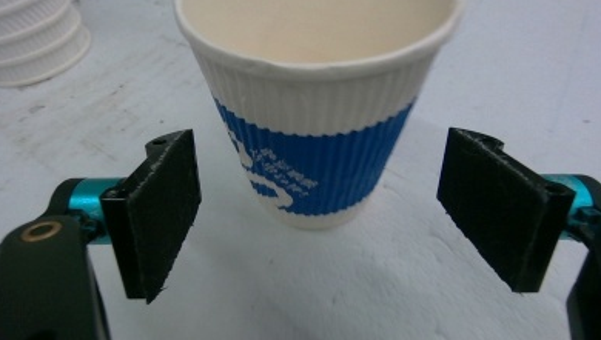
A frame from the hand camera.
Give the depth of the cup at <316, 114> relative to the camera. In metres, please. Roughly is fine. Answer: 0.08 metres
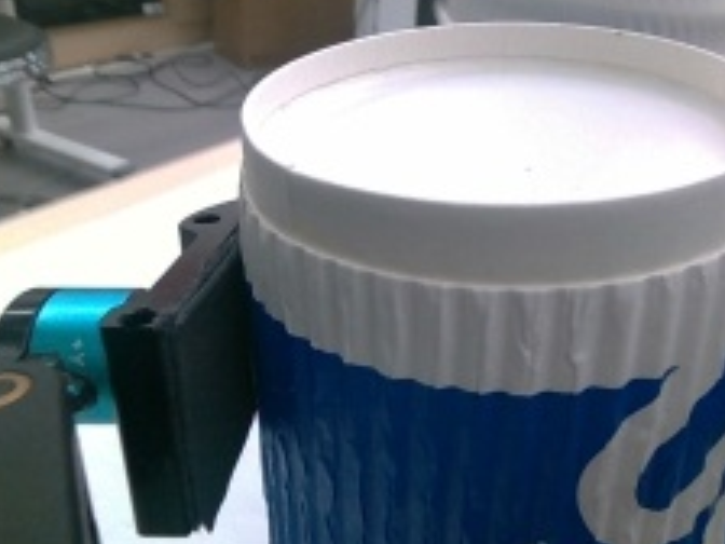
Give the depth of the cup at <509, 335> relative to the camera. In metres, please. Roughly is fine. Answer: 0.06 metres
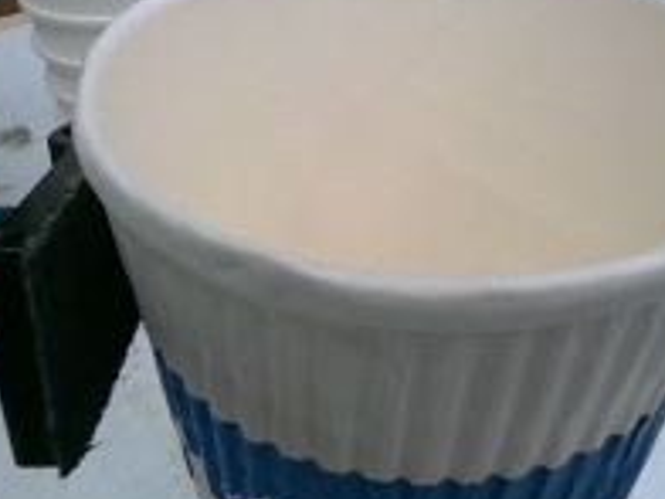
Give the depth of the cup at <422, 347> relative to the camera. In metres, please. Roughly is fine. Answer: 0.06 metres
